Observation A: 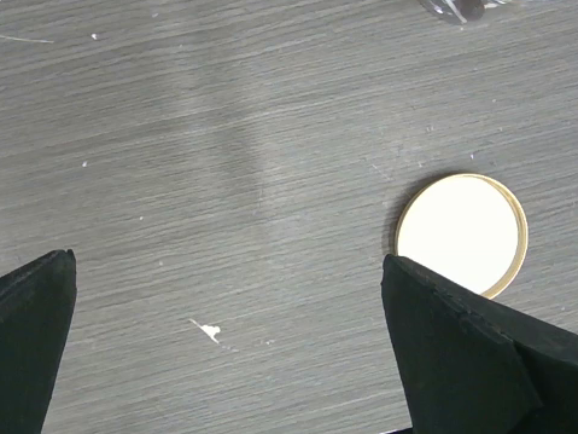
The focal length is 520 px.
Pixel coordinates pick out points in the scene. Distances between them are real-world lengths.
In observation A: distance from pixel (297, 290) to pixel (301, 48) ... 14.8 centimeters
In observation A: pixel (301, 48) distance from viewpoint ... 30.8 centimeters
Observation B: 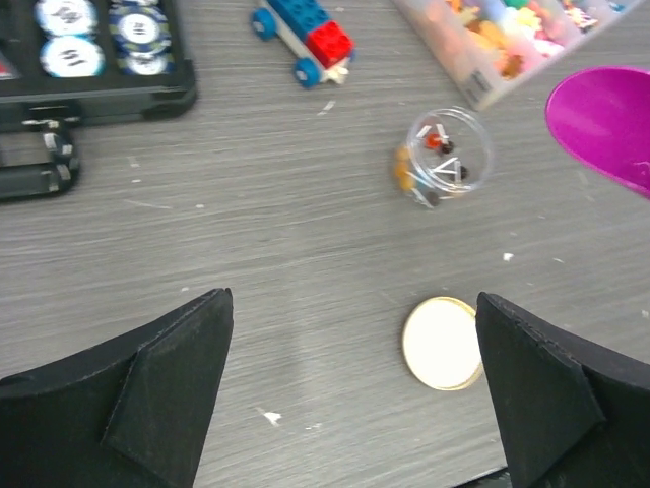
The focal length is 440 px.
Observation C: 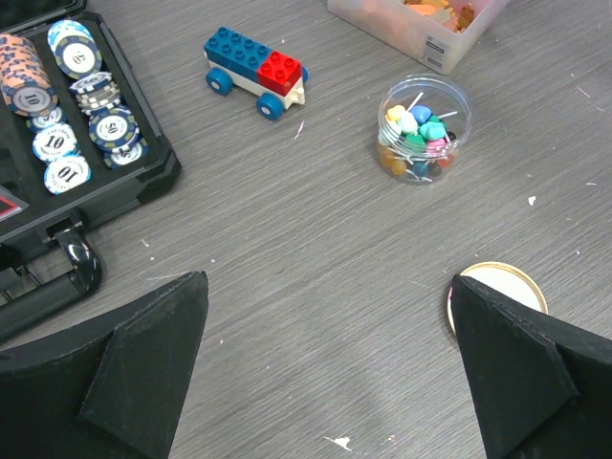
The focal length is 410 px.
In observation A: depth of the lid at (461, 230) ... 34.4 centimeters
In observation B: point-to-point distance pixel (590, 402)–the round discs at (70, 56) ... 40.8 centimeters
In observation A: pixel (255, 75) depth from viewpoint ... 30.5 centimeters
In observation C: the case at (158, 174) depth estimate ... 37.5 centimeters
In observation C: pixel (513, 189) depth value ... 39.0 centimeters
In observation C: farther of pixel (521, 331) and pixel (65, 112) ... pixel (65, 112)
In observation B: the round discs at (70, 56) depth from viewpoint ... 35.2 centimeters
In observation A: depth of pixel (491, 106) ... 33.7 centimeters
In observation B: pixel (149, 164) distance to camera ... 39.1 centimeters
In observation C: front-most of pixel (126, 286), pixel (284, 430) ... pixel (284, 430)
